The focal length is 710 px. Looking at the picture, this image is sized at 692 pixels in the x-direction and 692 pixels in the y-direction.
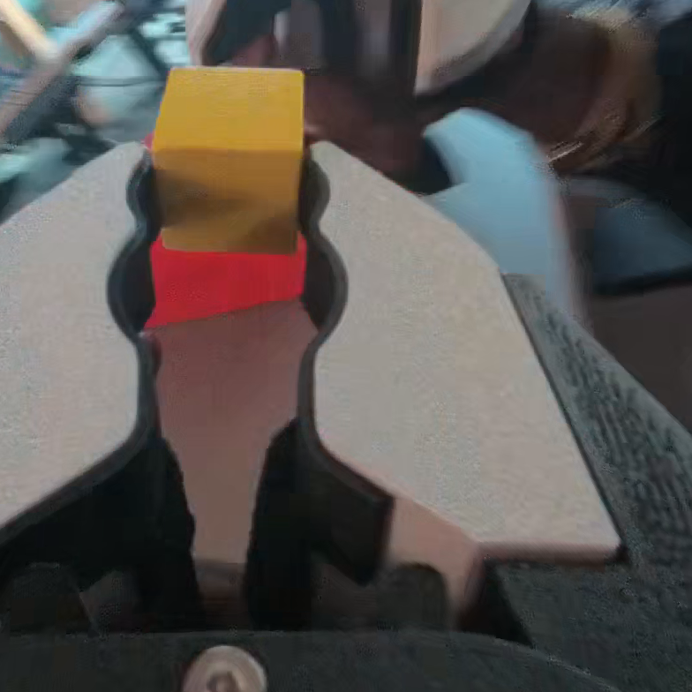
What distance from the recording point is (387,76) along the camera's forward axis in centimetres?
22.6

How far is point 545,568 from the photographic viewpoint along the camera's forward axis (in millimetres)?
70

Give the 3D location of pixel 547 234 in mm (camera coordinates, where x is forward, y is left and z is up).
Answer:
(458, -119, 74)

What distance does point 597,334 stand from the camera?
1.671 feet

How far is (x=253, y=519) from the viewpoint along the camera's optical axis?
388 millimetres

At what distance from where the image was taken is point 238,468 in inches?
17.87

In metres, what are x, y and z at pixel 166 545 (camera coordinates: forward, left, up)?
(0.391, 0.099, -0.101)

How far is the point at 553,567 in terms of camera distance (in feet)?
0.23

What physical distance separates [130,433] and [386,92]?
0.19m

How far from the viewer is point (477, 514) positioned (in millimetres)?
72

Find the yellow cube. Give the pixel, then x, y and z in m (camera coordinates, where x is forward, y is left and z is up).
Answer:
[229,169], at (0.113, 0.020, 0.029)

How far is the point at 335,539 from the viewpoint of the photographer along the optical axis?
80 mm
